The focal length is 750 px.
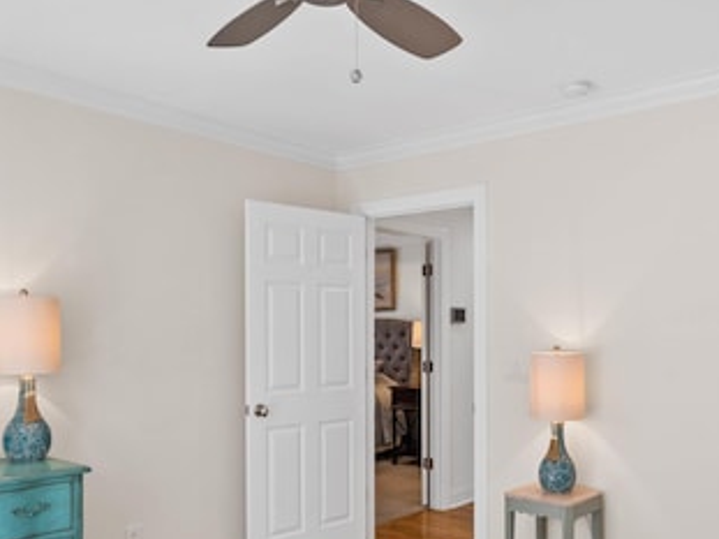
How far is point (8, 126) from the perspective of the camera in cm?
340

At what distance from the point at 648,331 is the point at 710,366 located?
32 cm

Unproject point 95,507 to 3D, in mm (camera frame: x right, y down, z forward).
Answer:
(-1246, 1139, 3563)

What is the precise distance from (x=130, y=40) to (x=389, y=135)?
1693 millimetres

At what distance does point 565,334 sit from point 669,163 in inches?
38.1

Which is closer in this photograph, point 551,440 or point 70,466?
point 70,466

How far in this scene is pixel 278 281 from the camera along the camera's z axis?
425 cm

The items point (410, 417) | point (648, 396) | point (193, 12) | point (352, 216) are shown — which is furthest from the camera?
point (410, 417)

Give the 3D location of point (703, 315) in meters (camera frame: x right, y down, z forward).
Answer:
(1.57, 0.21, 3.30)

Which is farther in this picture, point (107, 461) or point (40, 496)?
point (107, 461)

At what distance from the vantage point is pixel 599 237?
367cm

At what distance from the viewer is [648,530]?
11.1ft

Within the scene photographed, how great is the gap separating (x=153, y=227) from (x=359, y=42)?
1525 millimetres

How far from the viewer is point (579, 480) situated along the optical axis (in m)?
3.64

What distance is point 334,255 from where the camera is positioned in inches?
178

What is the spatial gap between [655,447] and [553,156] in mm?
1545

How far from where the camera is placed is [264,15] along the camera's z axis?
2.10 meters

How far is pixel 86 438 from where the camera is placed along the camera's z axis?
11.7 feet

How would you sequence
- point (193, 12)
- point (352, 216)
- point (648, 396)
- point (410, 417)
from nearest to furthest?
1. point (193, 12)
2. point (648, 396)
3. point (352, 216)
4. point (410, 417)

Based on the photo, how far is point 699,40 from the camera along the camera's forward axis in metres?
2.95

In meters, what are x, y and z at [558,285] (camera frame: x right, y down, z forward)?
(1.03, 0.09, 3.80)

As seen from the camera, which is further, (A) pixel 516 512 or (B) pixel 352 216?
(B) pixel 352 216

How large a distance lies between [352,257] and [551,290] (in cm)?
131
